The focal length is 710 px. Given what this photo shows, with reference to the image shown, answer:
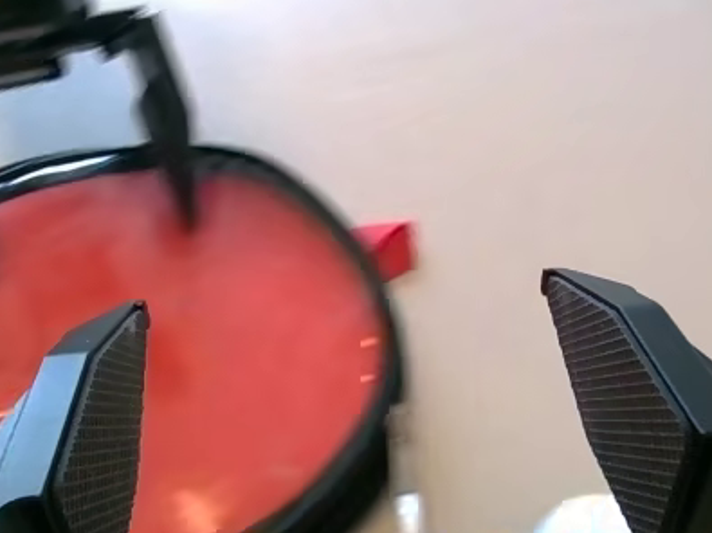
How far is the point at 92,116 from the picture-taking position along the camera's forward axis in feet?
0.991

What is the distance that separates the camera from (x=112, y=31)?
24.5 cm

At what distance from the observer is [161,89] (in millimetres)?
246

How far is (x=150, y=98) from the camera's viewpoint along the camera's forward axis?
247 millimetres

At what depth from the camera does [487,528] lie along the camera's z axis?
217mm

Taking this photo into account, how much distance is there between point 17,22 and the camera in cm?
22.2

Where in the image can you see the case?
(244, 361)

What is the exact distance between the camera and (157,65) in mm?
245

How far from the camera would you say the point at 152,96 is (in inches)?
9.71

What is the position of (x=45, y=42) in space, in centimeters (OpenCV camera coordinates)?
(-10.7, -7.7, 23.9)
